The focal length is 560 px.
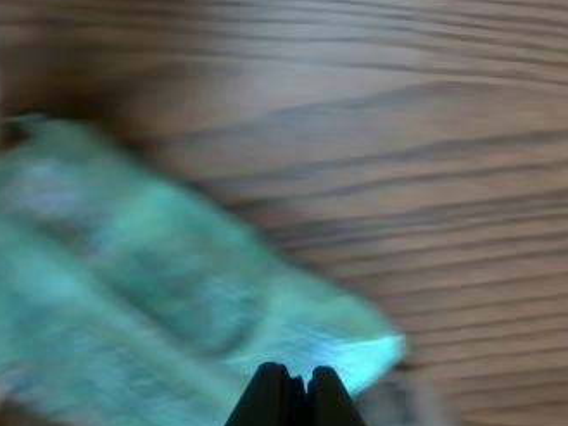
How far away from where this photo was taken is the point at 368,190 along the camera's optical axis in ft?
0.585

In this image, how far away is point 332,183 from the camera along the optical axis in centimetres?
17.6

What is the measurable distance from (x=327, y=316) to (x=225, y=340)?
0.095 ft

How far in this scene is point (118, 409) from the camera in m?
0.155

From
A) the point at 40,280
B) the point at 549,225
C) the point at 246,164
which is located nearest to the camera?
the point at 40,280

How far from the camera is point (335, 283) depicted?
0.185 meters

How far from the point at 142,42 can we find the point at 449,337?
0.140 meters

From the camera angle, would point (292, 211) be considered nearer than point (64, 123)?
No

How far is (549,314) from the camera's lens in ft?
0.658

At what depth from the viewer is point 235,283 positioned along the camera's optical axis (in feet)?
0.507

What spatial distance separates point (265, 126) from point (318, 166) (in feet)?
0.068

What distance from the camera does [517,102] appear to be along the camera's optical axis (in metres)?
0.178

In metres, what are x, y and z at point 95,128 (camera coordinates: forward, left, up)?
(0.162, 0.054, 0.024)

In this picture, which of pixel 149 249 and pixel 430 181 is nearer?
pixel 149 249

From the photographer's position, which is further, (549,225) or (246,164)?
(549,225)

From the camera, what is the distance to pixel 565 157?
18.5 centimetres

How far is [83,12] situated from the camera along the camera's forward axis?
0.502 feet

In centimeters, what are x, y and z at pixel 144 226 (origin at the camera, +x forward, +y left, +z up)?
(14.9, 3.7, -0.4)

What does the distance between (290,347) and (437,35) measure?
0.103m

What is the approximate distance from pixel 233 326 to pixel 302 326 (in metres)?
0.019

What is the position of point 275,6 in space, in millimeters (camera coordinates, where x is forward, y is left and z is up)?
(160, 2, 60)

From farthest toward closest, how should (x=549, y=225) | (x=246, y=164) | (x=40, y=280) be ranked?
(x=549, y=225), (x=246, y=164), (x=40, y=280)

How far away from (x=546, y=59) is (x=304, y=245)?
0.098 meters
